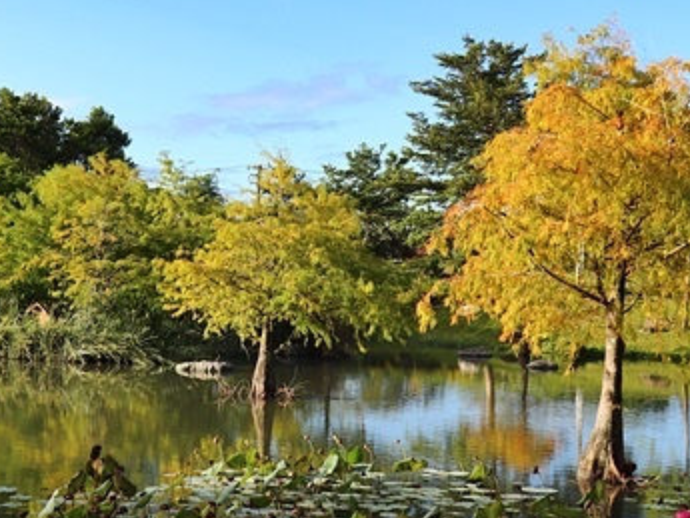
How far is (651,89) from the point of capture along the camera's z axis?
883 cm

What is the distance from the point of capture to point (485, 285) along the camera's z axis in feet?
29.7

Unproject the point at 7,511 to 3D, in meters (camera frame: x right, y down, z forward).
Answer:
(-2.02, 1.51, 6.53)

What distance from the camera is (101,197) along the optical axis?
20.2m

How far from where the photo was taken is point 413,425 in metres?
12.4

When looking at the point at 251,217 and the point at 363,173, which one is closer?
the point at 251,217

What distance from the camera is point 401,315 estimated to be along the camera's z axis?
17.1m

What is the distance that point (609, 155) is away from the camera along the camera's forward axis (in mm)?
8200

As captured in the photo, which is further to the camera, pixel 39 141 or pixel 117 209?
pixel 39 141

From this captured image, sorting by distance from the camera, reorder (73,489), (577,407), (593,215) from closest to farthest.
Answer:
1. (73,489)
2. (593,215)
3. (577,407)

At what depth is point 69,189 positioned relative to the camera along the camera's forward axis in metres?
21.2

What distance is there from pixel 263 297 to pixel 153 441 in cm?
531

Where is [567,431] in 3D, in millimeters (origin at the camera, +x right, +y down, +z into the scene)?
(2323, 1810, 12195)

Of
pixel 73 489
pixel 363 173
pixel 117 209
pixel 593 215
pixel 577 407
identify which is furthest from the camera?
pixel 363 173

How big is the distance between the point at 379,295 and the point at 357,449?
8.33 m

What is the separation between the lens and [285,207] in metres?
16.3

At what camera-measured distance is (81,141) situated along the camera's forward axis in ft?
112

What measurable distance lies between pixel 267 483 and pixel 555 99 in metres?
3.79

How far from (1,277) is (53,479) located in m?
13.8

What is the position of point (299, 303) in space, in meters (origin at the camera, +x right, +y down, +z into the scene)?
(-0.66, 0.62, 15.76)

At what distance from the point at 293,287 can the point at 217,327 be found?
1.85 metres

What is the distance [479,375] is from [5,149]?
61.0 ft

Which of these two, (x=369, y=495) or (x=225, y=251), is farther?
(x=225, y=251)
